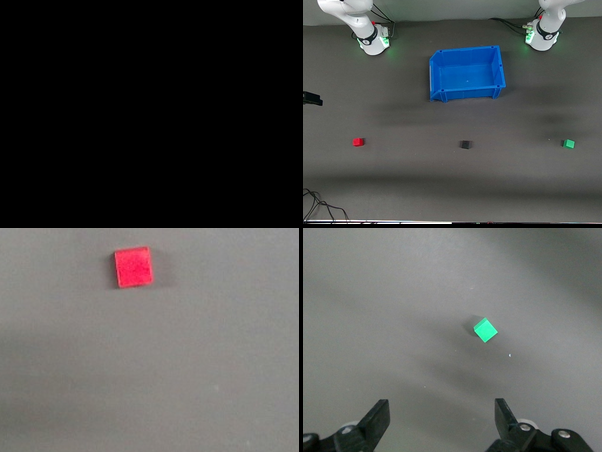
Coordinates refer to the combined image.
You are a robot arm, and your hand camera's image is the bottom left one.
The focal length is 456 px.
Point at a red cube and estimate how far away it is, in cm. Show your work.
Location: (133, 268)
Edges: (130, 248), (136, 286)
Apparent span = sqrt((136 - 130)^2 + (286 - 248)^2) = 38 px
True span: about 4.0 cm
Depth = focal length * true span / apparent span = 456 * 4.0 / 38 = 48.0 cm
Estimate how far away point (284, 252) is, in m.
0.490
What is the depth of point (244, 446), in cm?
56.4
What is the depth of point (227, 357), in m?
0.529
